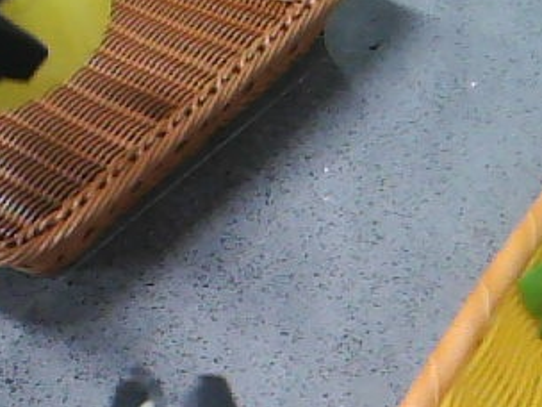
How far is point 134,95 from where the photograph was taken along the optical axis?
0.55m

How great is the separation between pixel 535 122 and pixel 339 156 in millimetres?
115

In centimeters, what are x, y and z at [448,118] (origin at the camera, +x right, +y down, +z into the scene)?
(10.5, -5.1, 54.1)

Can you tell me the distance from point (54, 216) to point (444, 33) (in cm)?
31.4

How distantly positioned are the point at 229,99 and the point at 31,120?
150 millimetres

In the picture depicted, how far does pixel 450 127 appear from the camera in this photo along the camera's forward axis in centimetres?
53.5

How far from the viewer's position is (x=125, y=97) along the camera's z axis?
0.55 meters

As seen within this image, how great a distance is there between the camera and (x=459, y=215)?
0.49 m

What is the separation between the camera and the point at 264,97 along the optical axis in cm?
56.1

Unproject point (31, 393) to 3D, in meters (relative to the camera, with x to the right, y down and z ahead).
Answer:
(-0.116, 0.092, 0.414)

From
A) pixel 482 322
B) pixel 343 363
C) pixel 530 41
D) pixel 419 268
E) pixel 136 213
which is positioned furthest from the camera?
pixel 530 41

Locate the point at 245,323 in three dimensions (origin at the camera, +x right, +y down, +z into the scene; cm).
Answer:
(-1.3, 6.0, 44.0)

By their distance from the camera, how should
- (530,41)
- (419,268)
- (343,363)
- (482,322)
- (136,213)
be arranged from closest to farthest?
(482,322) < (343,363) < (419,268) < (136,213) < (530,41)

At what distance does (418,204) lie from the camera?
49.3 cm

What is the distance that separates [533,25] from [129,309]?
332 millimetres

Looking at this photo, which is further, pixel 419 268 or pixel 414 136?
pixel 414 136

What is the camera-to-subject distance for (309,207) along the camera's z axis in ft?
1.62

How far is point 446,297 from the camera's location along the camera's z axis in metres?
0.45

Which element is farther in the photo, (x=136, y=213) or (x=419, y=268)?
(x=136, y=213)

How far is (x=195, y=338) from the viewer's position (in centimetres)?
43.4

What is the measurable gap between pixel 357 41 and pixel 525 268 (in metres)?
0.26

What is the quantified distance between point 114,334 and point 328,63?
0.24 metres

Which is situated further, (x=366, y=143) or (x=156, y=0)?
(x=156, y=0)
